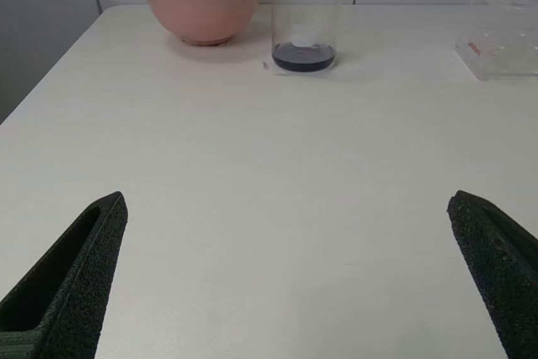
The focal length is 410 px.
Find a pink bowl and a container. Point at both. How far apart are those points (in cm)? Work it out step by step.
Pink bowl: at (203, 15), depth ≈ 46.5 cm
Container: at (305, 18), depth ≈ 43.2 cm
Offset in the image plane ≈ 11.4 cm
Depth offset = 46.5 - 43.2 = 3.3 cm
Total distance = √(offset in the image plane² + depth offset²) = √(11.4² + 3.3²) = 11.9 cm
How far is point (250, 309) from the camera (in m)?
0.24
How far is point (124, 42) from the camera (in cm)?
52.4
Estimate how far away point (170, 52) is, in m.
0.50
